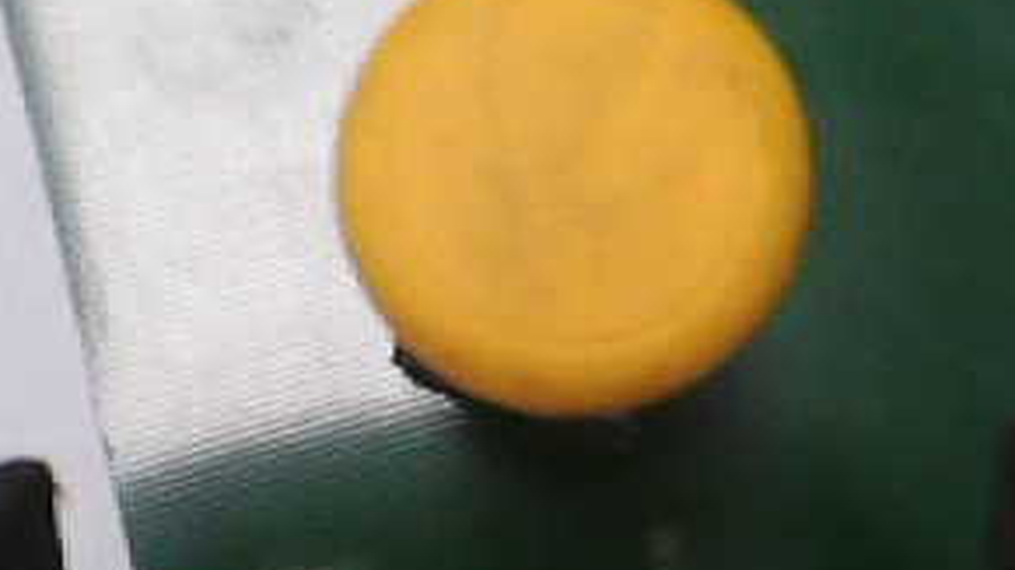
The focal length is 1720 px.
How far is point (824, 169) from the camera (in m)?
0.208
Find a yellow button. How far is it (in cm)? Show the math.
Pixel: (579, 162)
Edge pixels: (341, 176), (810, 176)
Apparent size = 810 - 341 = 469 px
Actual size ≈ 3.5 cm
Distance from the camera = focal length * actual size / apparent size = 1720 * 3.5 / 469 = 12.8 cm
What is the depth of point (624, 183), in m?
0.126
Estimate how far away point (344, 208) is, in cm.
13.0
